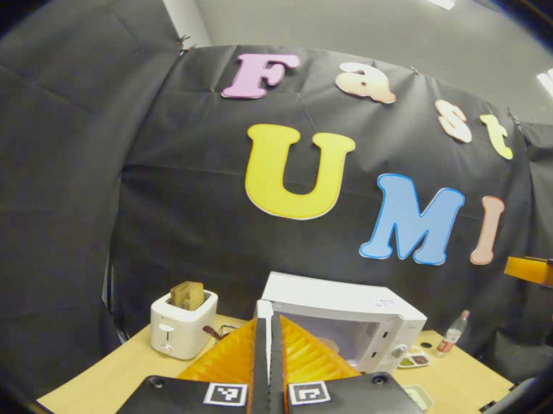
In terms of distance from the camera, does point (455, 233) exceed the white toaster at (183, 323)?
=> yes
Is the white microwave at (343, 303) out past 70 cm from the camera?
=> no
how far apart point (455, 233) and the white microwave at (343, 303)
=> 64.6 cm
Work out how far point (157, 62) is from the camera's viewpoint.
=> 80.9 cm
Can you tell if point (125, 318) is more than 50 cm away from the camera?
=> yes
